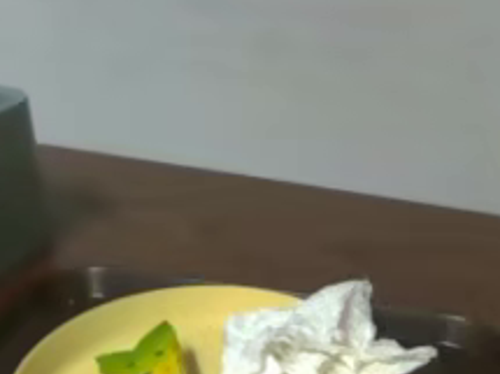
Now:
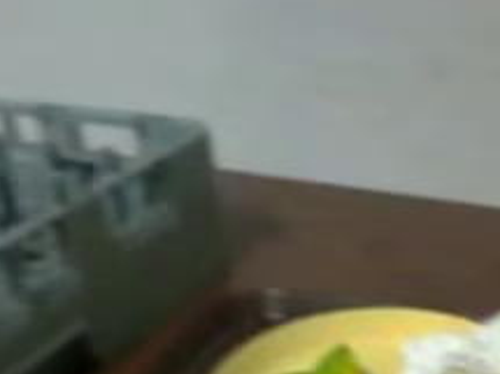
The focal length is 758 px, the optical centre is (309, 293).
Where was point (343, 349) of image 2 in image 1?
[165, 327]
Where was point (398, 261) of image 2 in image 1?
[228, 239]
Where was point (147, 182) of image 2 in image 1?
out of view
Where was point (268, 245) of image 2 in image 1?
[94, 222]
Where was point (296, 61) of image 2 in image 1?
[124, 32]
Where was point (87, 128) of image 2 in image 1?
out of view
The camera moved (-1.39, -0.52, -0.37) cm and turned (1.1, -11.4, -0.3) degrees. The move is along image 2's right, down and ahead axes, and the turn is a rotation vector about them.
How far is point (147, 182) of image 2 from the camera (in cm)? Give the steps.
Match in image 1: out of view, so can't triangulate
Depth by eye: about 47.2 cm
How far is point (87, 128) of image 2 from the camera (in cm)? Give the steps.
Match in image 1: out of view, so can't triangulate
Depth by eye: about 58.2 cm
